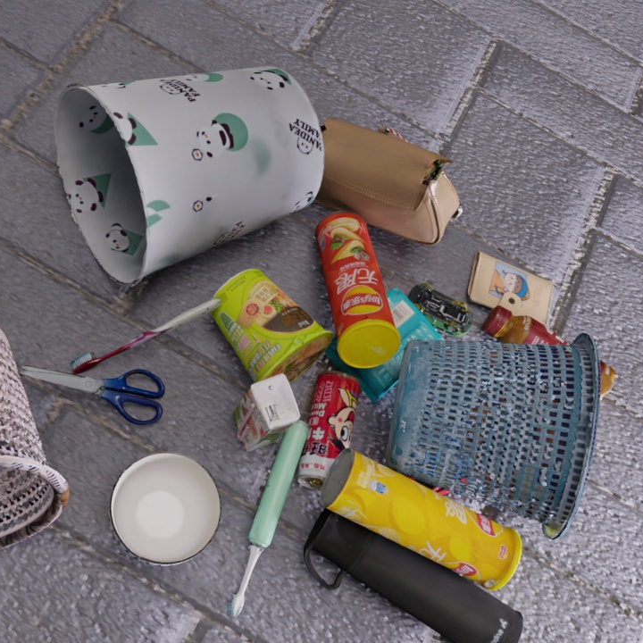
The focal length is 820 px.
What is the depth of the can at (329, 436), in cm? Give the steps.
Edges: (340, 371), (317, 488)
Physical span across the line of sight ≈ 13.9 cm
Span in pixels = √((340 − 317)² + (488 − 371)²) = 119 px
Depth = focal length × physical span / span in pixels = 820 × 13.9 / 119 = 95.8 cm
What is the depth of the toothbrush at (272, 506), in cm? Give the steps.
Edges: (301, 419), (231, 615)
Physical span across the line of sight ≈ 22.9 cm
Span in pixels = √((301 − 231)² + (615 − 419)²) = 208 px
Depth = focal length × physical span / span in pixels = 820 × 22.9 / 208 = 90.3 cm
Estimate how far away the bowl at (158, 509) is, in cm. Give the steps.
Edges: (165, 452), (165, 565)
Physical span across the line of sight ≈ 11.9 cm
Span in pixels = 565 − 452 = 113 px
Depth = focal length × physical span / span in pixels = 820 × 11.9 / 113 = 86.4 cm
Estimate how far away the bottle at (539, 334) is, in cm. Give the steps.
Edges: (488, 314), (614, 381)
Physical span across the line of sight ≈ 18.6 cm
Span in pixels = √((614 − 488)² + (381 − 314)²) = 143 px
Depth = focal length × physical span / span in pixels = 820 × 18.6 / 143 = 106.7 cm
